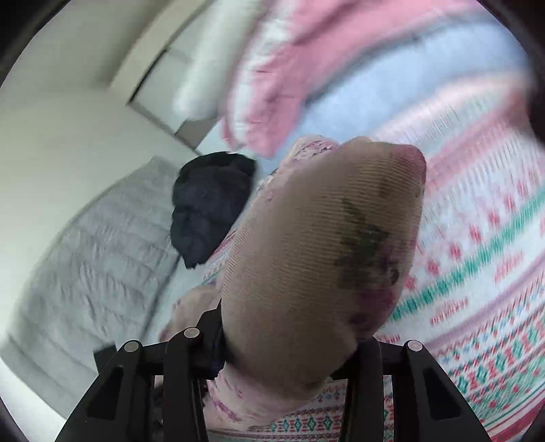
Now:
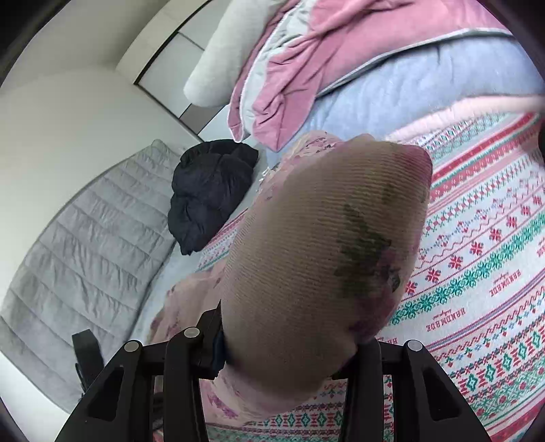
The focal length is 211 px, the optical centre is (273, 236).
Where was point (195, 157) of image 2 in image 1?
[193, 171]
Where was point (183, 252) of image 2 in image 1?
[187, 266]
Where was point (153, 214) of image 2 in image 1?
[156, 231]
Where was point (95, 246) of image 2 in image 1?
[101, 265]
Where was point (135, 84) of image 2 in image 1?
[130, 103]
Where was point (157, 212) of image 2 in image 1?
[160, 229]
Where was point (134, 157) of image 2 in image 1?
[133, 174]
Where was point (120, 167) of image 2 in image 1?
[120, 185]
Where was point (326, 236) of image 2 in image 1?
moved
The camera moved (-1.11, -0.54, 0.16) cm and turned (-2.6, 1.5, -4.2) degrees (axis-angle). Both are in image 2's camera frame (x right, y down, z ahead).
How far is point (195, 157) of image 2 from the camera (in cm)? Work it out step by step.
In image 1: (193, 171)
Lens distortion: too large to triangulate
Depth by eye ≈ 70.4 cm
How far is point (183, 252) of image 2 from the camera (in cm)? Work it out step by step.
In image 1: (187, 266)
Lens distortion: too large to triangulate
Depth by eye ≈ 73.3 cm
